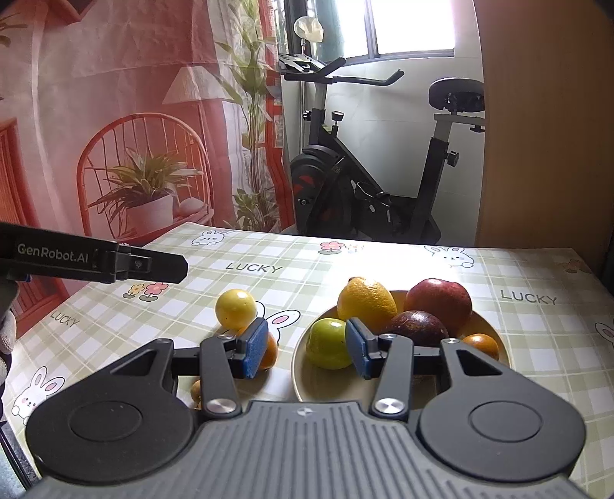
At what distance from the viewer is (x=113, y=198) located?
0.610 m

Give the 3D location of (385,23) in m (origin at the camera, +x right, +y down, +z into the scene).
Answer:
(0.427, -1.208, 1.105)

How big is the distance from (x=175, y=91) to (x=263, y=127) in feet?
1.491

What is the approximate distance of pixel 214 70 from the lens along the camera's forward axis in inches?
29.66

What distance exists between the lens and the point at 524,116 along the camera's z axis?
0.369 metres

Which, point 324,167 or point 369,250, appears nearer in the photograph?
point 369,250

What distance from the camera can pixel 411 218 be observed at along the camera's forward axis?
1015mm

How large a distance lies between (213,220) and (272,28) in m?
0.860

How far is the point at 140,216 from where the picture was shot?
67.7 centimetres

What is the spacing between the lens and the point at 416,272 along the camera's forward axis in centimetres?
38.3

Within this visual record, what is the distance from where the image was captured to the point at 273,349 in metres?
0.247

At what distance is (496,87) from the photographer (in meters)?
0.385

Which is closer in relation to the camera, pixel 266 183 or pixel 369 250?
pixel 369 250

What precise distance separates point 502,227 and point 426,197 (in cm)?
46.1

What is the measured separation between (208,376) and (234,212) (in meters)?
0.959

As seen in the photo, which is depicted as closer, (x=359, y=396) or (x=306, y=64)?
(x=359, y=396)

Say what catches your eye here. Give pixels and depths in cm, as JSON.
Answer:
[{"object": "small yellow fruit", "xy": [235, 307], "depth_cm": 29.2}, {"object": "dark purple fruit", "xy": [417, 324], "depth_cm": 19.9}, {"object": "plate", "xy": [307, 379], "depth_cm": 22.8}, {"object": "lemon", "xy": [366, 303], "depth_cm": 25.0}, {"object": "green fruit", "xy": [328, 343], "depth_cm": 22.8}, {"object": "red apple", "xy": [439, 304], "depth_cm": 23.3}]

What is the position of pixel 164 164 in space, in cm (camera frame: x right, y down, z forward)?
(-38.7, -24.3, 70.1)
